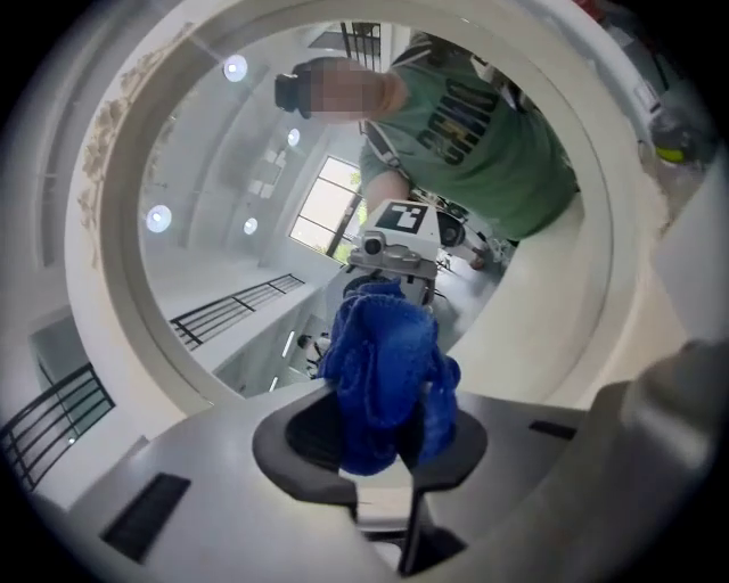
Guess how far the spot at pixel [361, 417] is from the lens. Measure in millimetres. Approx. 82 mm.
The spot at pixel [432, 411]: more than 100 mm from the lens or not? Reply YES or NO. NO.
The spot at pixel [349, 239] is how far from the camera in millimetres? Approx. 4543 mm.
What depth does the camera see the spot at pixel [393, 409] at in millimetres? Approx. 78 mm.
How far does the spot at pixel [363, 434] lie from the point of view of this shot in millimetres? Approx. 80 mm.
Distance of the spot at pixel [417, 389] from the lens in millimetres? Approx. 75 mm.
If I'm looking through this camera, how far away is the spot at pixel [393, 436] in millimetres? Approx. 79 mm.
